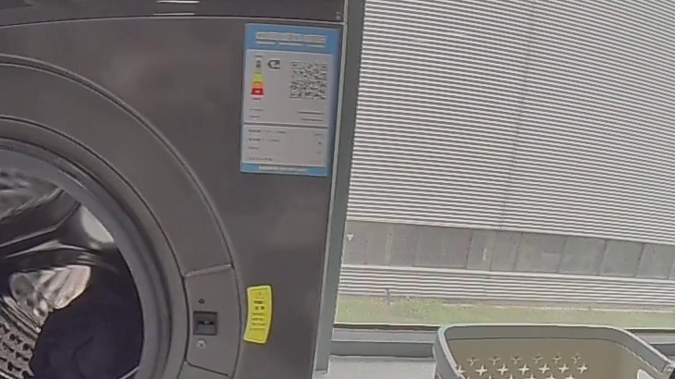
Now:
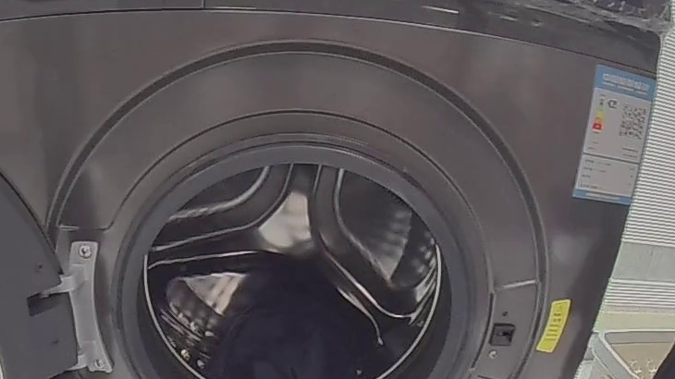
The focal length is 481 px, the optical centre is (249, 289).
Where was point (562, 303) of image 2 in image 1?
[261, 289]
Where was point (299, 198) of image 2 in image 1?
hidden
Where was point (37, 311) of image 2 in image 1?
out of view
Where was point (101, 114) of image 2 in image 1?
out of view
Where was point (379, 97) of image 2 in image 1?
[26, 96]
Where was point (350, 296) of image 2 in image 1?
hidden
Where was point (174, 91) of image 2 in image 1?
out of view
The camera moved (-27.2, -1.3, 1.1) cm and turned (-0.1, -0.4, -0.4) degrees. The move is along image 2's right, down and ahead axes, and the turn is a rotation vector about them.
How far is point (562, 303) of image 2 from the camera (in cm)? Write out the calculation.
In image 1: (261, 289)
Lens distortion: too large to triangulate
Estimated depth ≈ 39.2 cm
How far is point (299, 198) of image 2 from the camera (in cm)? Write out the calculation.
In image 1: hidden, so can't triangulate
Estimated depth ≈ 65.9 cm
